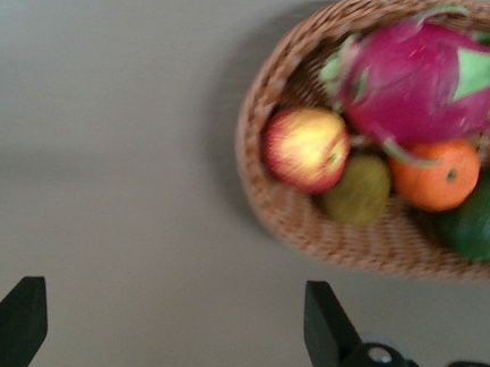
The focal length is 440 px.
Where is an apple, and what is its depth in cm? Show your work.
Position in the image: (307, 143)
Edges: (264, 150), (349, 150)
Apparent span = 349 - 264 = 85 px
Real span ≈ 7.1 cm
Depth = focal length × real span / apparent span = 440 × 7.1 / 85 = 36.8 cm
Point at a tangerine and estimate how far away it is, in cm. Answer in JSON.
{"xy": [438, 186], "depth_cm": 36.2}
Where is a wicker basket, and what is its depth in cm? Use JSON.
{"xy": [400, 245], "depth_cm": 41.2}
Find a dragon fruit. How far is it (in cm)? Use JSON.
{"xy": [418, 80], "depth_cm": 30.7}
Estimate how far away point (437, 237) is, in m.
0.412
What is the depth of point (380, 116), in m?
0.331
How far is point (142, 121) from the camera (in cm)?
42.5
